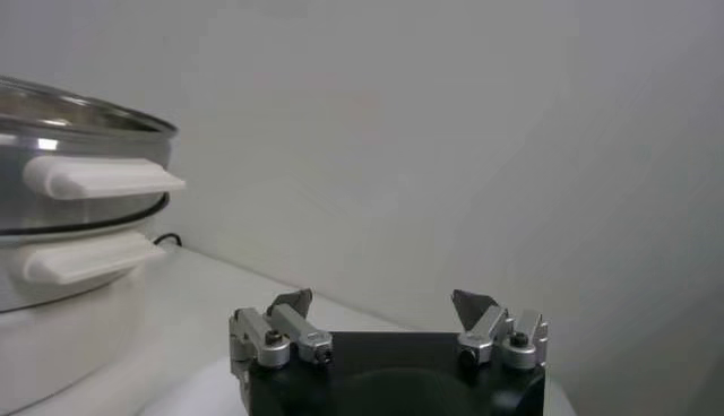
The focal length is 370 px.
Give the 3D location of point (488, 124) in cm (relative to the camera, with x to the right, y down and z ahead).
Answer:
(16.7, -11.6, 50.6)

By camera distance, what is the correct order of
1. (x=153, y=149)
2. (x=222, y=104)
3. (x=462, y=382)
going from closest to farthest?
(x=462, y=382) < (x=153, y=149) < (x=222, y=104)

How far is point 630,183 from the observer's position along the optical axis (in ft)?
1.570

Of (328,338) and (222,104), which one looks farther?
(222,104)

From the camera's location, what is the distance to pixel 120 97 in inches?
24.77

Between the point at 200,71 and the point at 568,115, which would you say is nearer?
the point at 568,115

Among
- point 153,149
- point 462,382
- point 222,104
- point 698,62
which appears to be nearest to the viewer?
point 462,382

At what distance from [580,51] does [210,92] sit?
53.9 centimetres

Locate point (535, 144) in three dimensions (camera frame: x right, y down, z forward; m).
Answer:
(0.228, -0.088, 0.496)

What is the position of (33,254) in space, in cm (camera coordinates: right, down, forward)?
(-21.0, 2.9, 23.2)

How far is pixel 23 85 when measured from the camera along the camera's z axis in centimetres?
40.8

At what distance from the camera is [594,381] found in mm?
533

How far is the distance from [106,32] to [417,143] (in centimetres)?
56.0

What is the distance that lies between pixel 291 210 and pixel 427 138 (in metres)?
0.238

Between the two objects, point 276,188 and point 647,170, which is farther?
point 276,188

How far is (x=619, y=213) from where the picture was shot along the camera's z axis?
487 millimetres

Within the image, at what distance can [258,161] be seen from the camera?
590 millimetres

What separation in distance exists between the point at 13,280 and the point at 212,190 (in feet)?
1.263

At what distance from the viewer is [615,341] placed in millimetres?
516

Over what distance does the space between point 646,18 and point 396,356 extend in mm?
529

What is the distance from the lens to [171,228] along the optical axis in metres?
0.642

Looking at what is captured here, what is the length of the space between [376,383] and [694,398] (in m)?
0.615

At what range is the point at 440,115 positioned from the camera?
0.518 meters
